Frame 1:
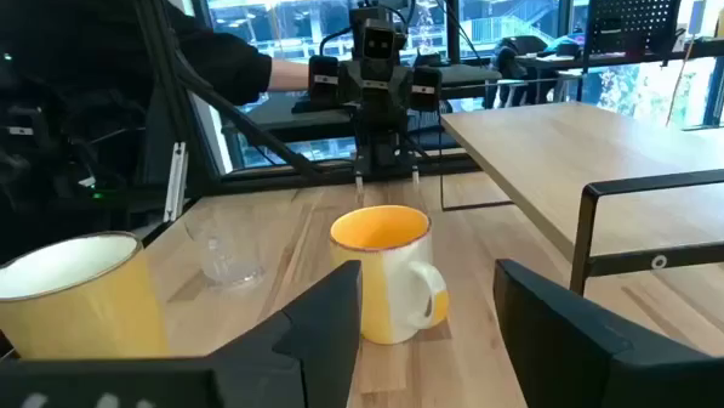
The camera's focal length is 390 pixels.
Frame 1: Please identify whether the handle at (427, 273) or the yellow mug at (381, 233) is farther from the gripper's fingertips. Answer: the yellow mug
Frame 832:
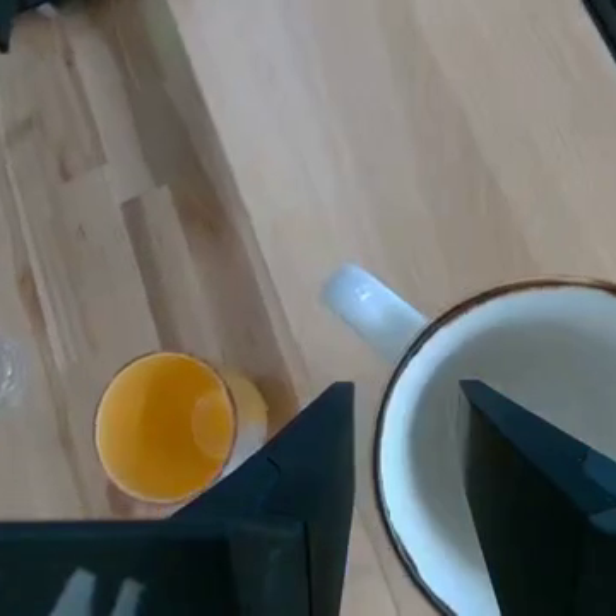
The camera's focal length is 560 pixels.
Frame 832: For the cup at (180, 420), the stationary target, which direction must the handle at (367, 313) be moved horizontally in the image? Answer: left
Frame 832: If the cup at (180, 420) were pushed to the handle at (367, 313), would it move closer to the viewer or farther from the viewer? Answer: closer
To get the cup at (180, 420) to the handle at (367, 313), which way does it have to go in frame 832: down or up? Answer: up
